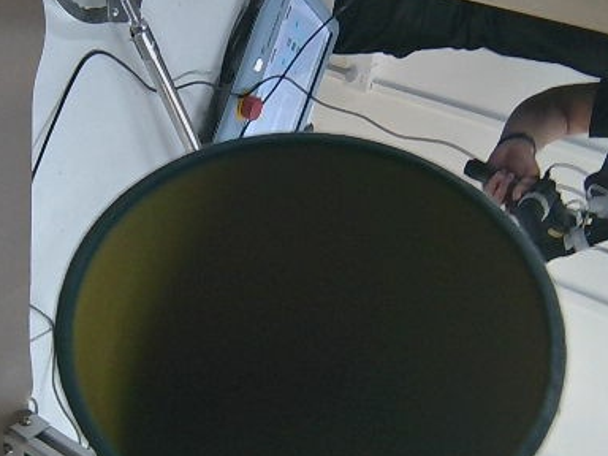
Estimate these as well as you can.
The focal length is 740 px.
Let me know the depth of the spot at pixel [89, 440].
9.7 centimetres
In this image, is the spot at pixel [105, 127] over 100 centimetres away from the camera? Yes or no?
no
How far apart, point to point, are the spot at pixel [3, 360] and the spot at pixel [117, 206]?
49.2 centimetres
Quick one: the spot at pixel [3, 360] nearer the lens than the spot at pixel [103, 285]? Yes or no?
no
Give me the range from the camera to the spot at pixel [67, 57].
65.4 centimetres
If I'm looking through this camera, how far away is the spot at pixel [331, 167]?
13.6 centimetres
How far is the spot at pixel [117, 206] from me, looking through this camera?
11.9 centimetres
